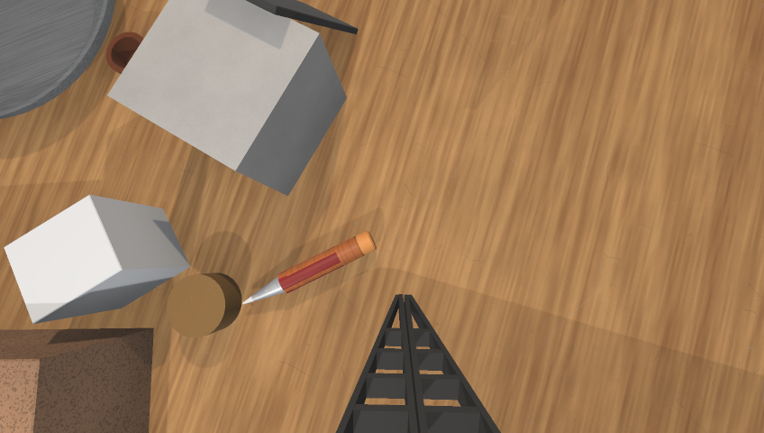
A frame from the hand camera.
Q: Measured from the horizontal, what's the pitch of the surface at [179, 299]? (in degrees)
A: 0 degrees
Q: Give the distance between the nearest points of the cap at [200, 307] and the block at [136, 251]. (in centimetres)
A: 1.2 cm
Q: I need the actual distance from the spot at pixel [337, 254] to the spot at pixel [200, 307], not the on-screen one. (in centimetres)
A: 9.9 cm
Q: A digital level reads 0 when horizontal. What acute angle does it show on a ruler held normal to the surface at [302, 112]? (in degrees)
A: 0 degrees
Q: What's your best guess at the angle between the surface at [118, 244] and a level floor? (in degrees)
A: 90 degrees
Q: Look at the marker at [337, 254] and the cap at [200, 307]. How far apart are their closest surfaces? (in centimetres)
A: 0.5 cm
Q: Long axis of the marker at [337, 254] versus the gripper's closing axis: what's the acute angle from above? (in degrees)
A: 27 degrees
